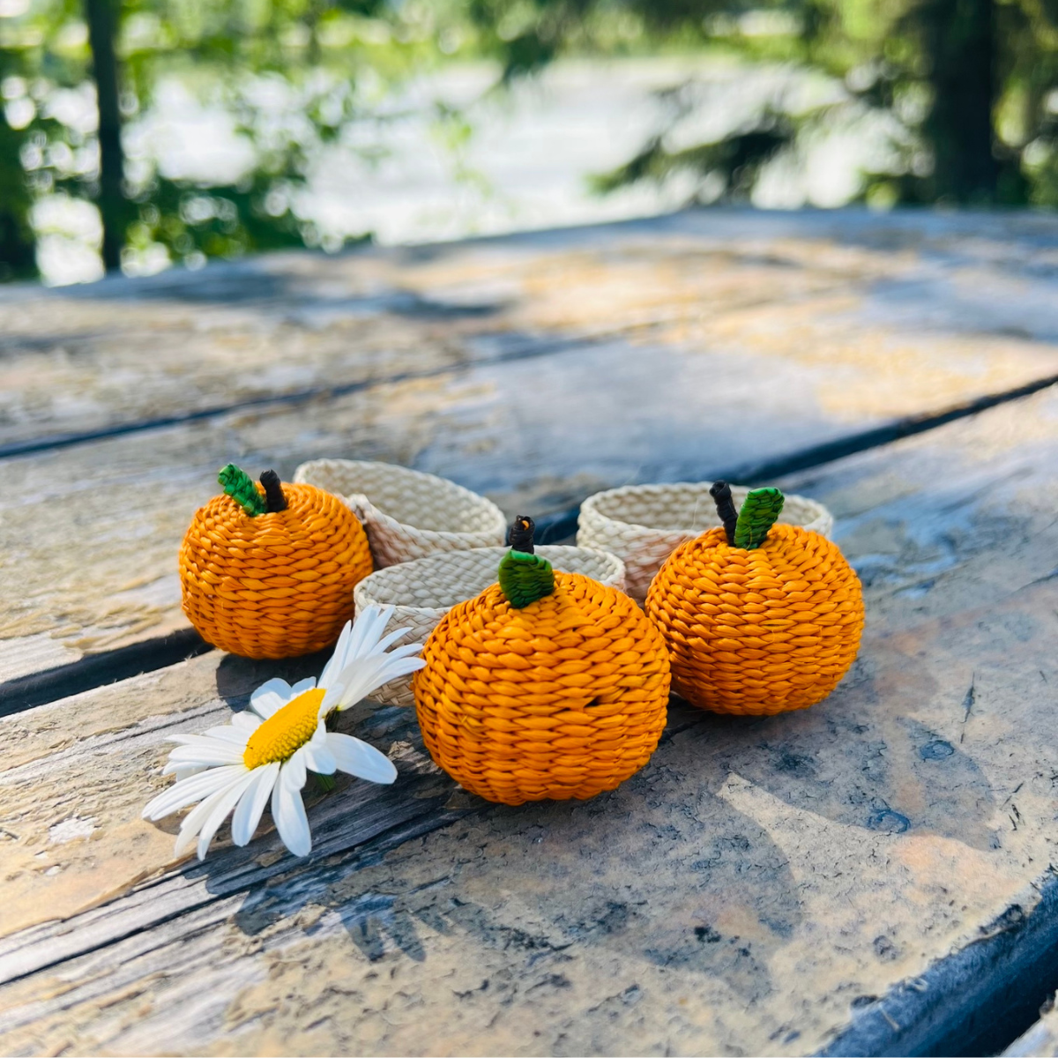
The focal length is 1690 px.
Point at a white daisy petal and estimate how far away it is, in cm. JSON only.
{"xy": [190, 790], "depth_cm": 29.7}
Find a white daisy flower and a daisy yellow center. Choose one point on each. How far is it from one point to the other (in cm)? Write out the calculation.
White daisy flower: at (282, 744), depth ≈ 30.2 cm
Daisy yellow center: at (285, 730), depth ≈ 30.4 cm
Offset in the image plane ≈ 0.2 cm
Depth offset = 30.4 - 30.2 = 0.2 cm
Distance = √(offset in the image plane² + depth offset²) = √(0.2² + 0.2²) = 0.3 cm
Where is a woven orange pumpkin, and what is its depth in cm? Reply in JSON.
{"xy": [541, 684], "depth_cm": 29.0}
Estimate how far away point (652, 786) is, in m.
0.311
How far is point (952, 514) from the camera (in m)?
0.431
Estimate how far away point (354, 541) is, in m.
0.351
